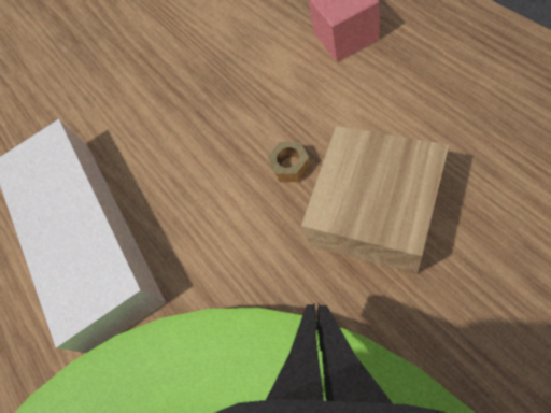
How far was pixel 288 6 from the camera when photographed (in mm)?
290

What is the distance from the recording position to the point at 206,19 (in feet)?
0.991

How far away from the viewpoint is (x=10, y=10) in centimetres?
35.8

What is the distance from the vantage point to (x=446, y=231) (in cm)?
20.7

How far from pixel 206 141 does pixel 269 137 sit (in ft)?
0.127

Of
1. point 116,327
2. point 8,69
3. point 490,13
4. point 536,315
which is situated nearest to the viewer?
point 536,315

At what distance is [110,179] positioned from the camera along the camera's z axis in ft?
0.864

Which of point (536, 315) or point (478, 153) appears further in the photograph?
point (478, 153)

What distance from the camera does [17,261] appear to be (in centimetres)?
25.3

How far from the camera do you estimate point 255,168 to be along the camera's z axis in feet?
0.801

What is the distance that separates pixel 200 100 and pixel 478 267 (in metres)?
0.183

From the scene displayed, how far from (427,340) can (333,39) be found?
16.5 cm

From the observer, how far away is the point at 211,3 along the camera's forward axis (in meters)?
0.308

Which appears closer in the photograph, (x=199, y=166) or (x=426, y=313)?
(x=426, y=313)

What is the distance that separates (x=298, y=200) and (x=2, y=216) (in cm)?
18.4

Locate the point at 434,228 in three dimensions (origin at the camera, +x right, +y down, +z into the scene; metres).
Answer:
(0.075, 0.010, 0.208)

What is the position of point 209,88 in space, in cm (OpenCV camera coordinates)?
(-4.2, -7.4, 27.6)
